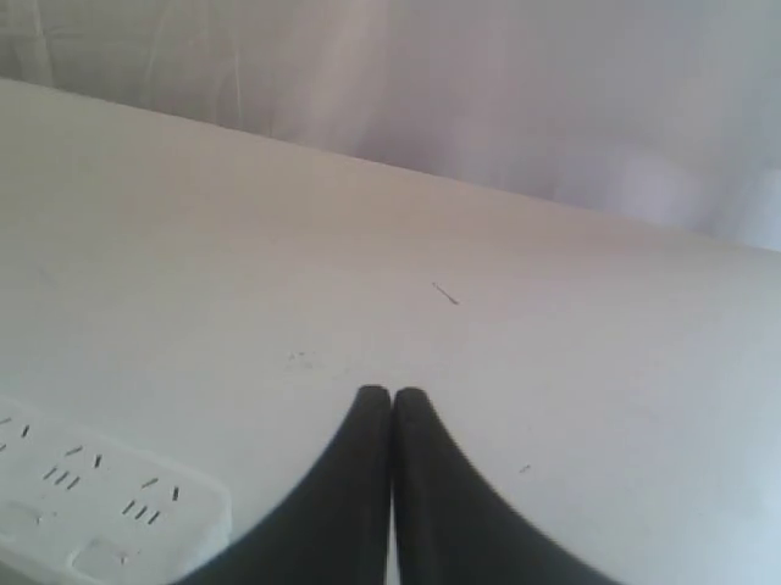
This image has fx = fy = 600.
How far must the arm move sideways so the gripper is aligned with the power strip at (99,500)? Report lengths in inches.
4.2 inches to the left
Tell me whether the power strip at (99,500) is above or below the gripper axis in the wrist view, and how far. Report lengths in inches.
3.6 inches down
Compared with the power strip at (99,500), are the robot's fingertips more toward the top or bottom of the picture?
top
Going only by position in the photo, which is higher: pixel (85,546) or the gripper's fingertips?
the gripper's fingertips
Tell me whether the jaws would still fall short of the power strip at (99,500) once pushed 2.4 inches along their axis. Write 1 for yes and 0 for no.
1
